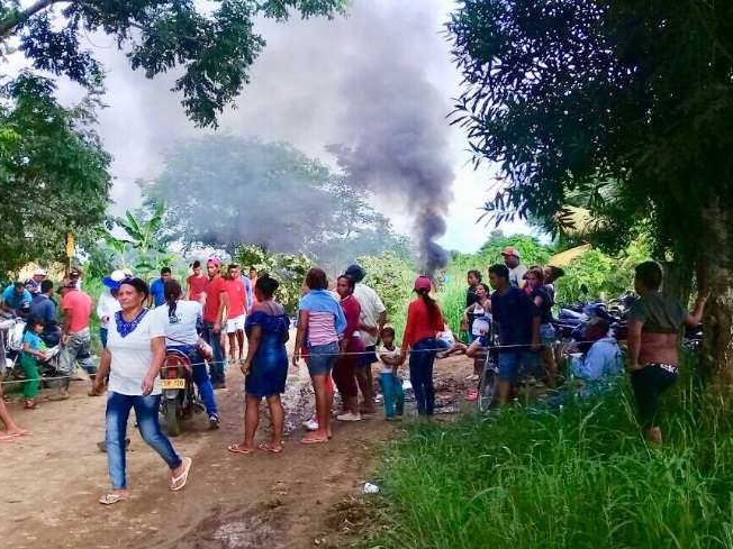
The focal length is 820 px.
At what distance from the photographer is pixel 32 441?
8.28 meters

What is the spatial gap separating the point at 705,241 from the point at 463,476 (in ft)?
8.07

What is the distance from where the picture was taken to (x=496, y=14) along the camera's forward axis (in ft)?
21.1

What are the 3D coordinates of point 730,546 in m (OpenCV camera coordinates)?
(1.69, 1.27, 3.87)

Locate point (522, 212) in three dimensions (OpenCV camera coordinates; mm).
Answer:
(1200, -477, 6361)

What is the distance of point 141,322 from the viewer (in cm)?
599

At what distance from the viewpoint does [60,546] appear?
5063 millimetres

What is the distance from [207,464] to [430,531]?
10.2 ft

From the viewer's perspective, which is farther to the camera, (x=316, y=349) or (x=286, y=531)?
(x=316, y=349)

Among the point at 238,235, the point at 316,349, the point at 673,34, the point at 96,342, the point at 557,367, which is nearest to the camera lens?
the point at 673,34

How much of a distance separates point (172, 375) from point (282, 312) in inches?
57.8

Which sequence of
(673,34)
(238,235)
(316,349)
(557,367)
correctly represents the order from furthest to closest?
(238,235) > (557,367) > (316,349) > (673,34)

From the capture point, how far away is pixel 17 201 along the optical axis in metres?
14.5

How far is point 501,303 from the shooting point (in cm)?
812

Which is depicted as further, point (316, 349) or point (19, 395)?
point (19, 395)

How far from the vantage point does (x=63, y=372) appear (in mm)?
11050

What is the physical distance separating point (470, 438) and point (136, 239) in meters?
16.8

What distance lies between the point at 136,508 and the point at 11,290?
7203 millimetres

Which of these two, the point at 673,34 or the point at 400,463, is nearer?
the point at 673,34

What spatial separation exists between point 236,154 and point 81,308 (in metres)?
25.1

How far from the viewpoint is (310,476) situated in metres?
6.74

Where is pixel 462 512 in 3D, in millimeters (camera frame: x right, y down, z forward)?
(555, 1379, 4748)

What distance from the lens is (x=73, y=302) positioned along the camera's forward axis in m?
11.0
